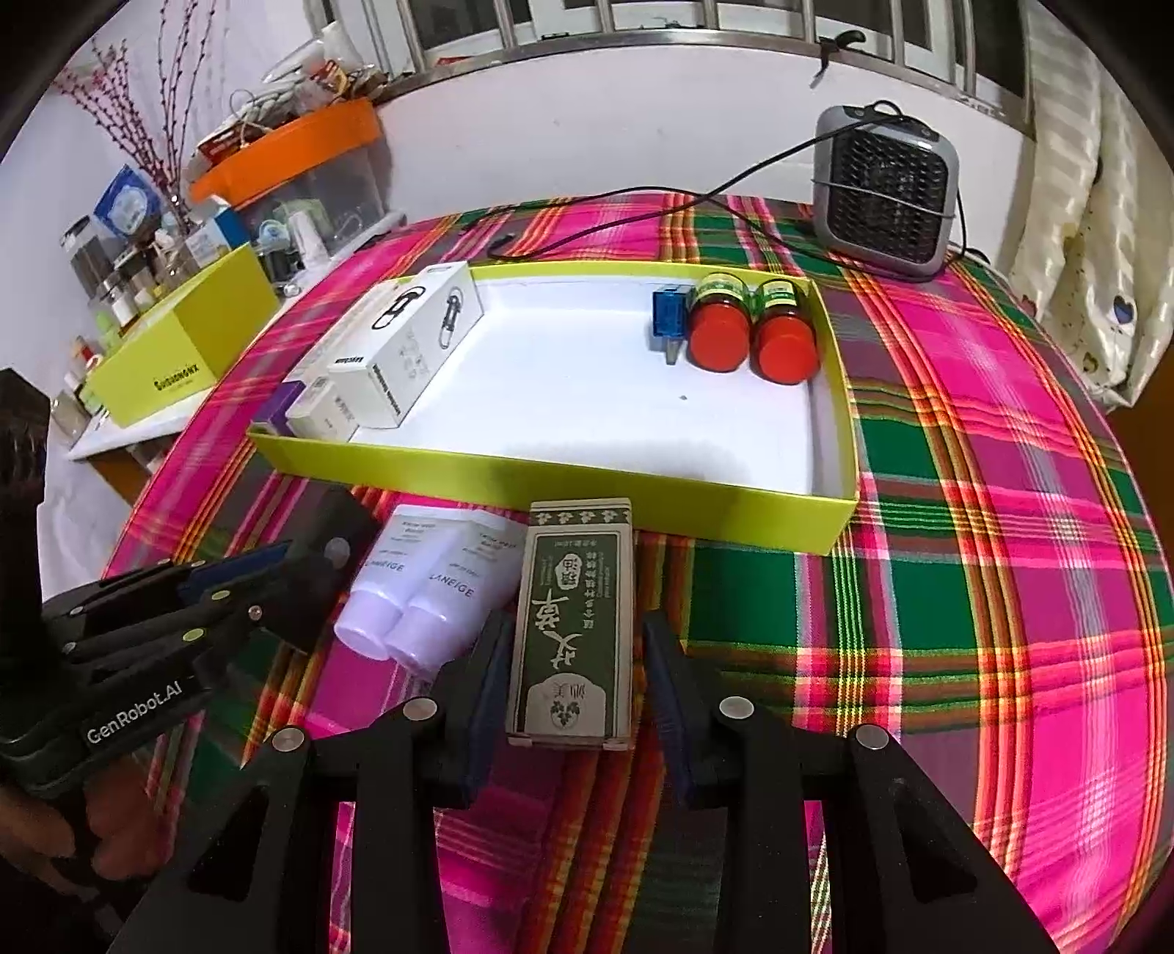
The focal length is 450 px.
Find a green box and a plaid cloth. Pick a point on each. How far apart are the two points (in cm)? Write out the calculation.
Green box: pixel (573, 624), depth ≈ 11.3 cm
Plaid cloth: pixel (954, 588), depth ≈ 12.8 cm
Gap across the image ≈ 14.4 cm
Depth gap = 12.8 − 11.3 = 1.5 cm
Straight-line distance = √(gap across the image² + depth gap²) = √(14.4² + 1.5²) = 14.5 cm
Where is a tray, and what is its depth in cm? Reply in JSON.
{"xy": [558, 478], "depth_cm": 15.0}
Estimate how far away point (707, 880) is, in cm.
9.3
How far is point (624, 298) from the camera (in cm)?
24.1
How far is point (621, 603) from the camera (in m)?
0.116
